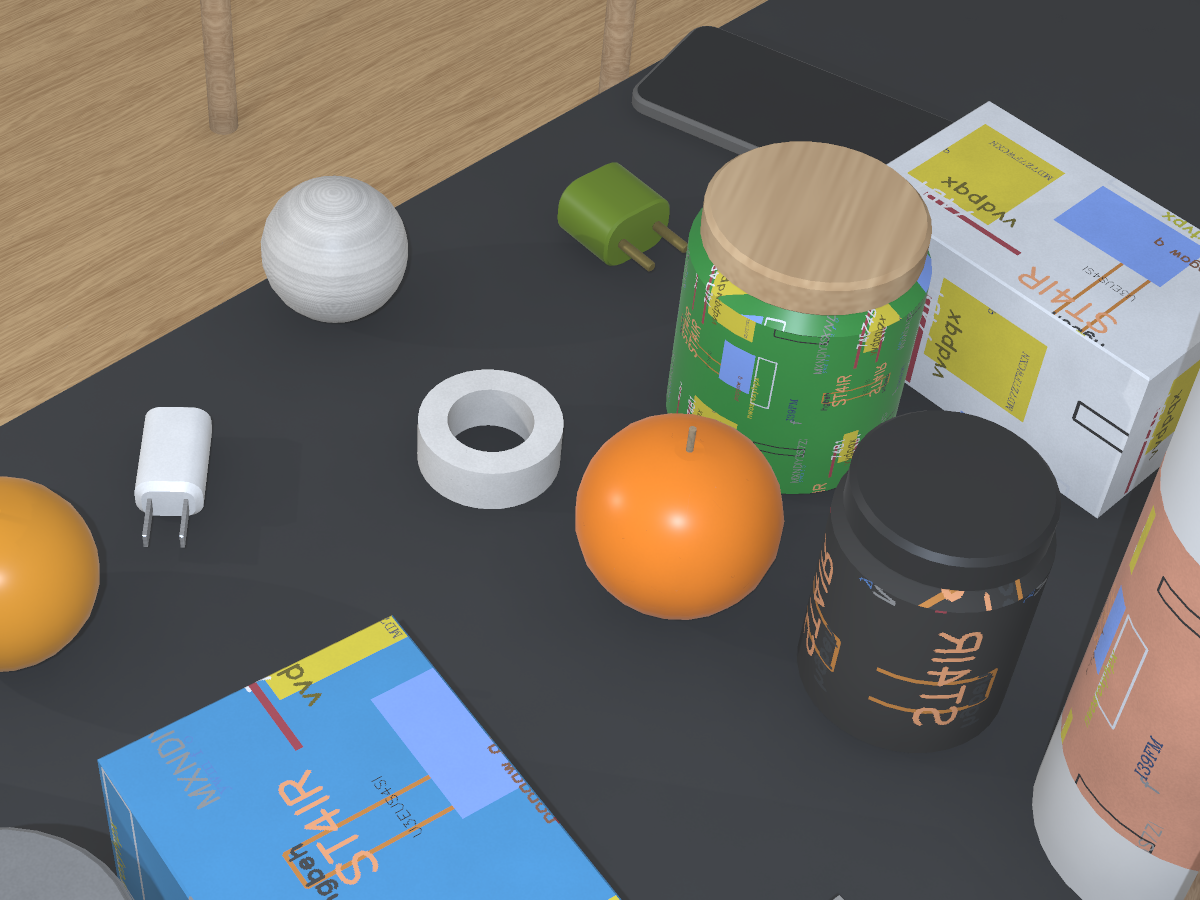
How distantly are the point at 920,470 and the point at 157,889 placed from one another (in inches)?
10.30

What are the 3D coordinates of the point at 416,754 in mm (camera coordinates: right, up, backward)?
(-53, -88, -597)

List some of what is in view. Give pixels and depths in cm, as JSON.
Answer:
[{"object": "plug", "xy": [173, 465], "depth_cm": 73.0}, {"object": "jar", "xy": [801, 304], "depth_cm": 69.8}]

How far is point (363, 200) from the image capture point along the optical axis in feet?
2.565

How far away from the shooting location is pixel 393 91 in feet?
6.843

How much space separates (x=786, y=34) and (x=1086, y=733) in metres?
0.451

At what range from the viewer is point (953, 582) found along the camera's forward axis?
2.050ft

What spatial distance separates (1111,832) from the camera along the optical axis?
63.0 cm

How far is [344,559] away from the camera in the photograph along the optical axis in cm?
73.0

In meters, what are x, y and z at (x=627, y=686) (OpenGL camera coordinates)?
(0.009, -0.080, -0.701)

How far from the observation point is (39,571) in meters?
0.651

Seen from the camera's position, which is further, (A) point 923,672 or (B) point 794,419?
(B) point 794,419

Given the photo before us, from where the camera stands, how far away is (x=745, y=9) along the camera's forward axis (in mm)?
2234

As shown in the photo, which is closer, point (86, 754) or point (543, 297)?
point (86, 754)

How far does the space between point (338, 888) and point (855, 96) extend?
496mm

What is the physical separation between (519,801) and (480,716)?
0.102 metres

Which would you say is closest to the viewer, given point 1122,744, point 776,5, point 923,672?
point 1122,744

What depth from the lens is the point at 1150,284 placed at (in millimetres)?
754
